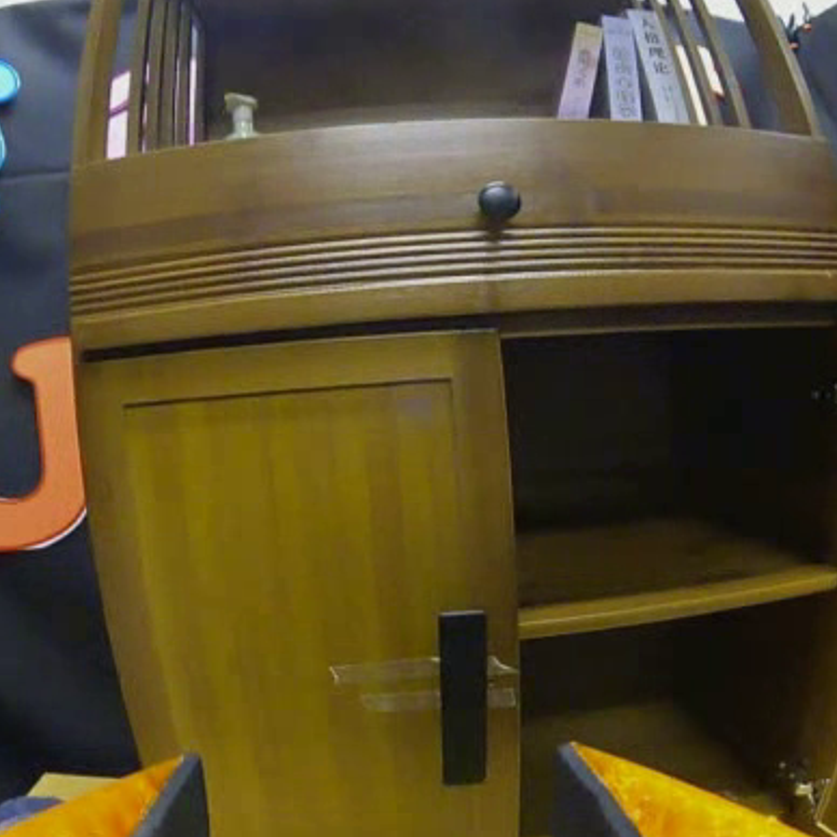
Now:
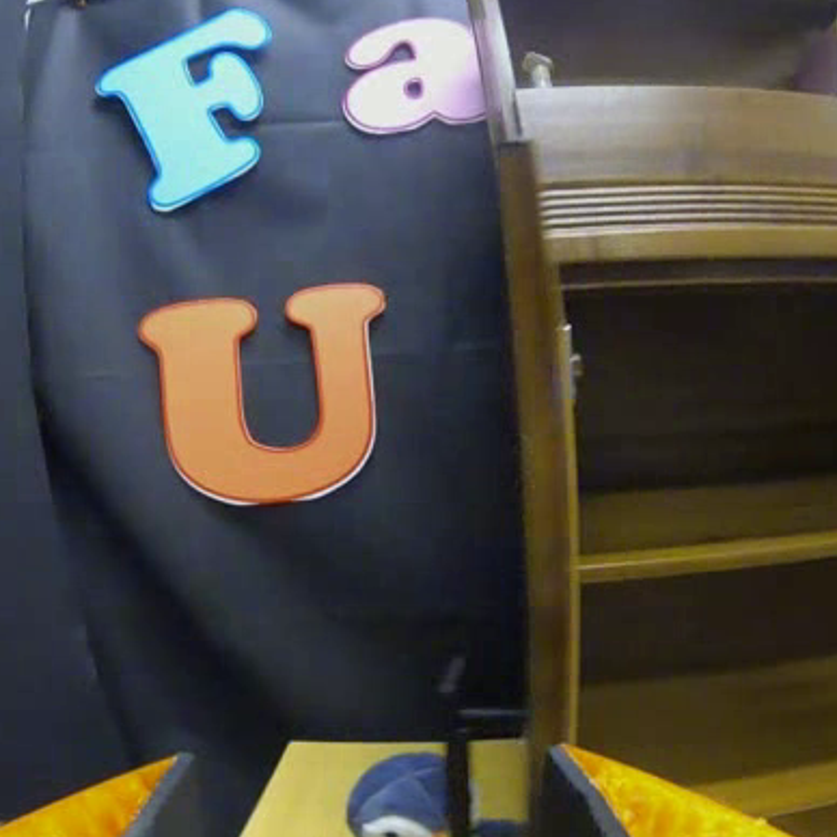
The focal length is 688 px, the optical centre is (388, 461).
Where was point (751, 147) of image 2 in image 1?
[314, 193]
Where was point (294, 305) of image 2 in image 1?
[19, 359]
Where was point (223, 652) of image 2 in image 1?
out of view
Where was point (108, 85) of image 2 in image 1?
out of view
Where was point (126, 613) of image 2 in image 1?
out of view
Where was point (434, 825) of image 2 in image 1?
out of view
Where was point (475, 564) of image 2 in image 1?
hidden
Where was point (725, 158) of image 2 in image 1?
[279, 210]
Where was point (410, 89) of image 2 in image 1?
hidden
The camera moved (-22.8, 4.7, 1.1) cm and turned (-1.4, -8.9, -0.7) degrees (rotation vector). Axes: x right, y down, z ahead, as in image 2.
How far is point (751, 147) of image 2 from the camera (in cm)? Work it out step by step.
In image 1: (314, 193)
Lens distortion: too large to triangulate
Depth by eye ≈ 37.6 cm
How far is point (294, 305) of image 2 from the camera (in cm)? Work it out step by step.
In image 1: (19, 359)
Lens distortion: too large to triangulate
Depth by eye ≈ 83.0 cm
